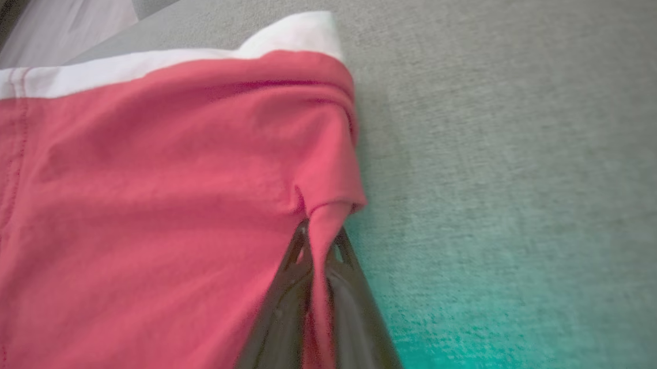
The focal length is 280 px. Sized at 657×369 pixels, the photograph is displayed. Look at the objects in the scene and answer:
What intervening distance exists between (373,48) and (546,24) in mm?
72

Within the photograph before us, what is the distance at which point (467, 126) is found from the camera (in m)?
0.113

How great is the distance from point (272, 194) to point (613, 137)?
120 mm

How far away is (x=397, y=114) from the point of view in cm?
12.4

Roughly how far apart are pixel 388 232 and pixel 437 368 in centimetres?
4.6

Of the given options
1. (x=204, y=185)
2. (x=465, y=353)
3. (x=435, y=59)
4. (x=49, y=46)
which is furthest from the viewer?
(x=49, y=46)

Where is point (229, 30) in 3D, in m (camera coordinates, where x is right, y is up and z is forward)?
(-0.066, 0.104, 0.193)

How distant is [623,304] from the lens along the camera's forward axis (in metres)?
0.079

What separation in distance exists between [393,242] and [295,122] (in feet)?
0.196

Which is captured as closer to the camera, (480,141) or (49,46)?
(480,141)

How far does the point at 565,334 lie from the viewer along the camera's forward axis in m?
0.081

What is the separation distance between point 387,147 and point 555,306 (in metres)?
0.077

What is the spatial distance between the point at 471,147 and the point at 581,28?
0.227ft

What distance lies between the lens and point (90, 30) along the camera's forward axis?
1.320 metres

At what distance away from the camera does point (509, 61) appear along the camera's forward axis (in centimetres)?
12.0

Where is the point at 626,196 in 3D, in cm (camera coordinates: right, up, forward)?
(9.5, -0.4, 9.0)

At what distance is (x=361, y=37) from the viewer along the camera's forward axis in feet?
0.491

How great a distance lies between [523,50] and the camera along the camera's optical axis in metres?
0.121

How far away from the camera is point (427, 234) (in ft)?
0.334

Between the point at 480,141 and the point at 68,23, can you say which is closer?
the point at 480,141

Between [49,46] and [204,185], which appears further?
[49,46]

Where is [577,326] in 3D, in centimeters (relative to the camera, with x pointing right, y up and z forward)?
(7.3, -4.1, 8.1)

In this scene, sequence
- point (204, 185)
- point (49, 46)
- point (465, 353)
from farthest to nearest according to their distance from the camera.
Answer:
point (49, 46), point (204, 185), point (465, 353)
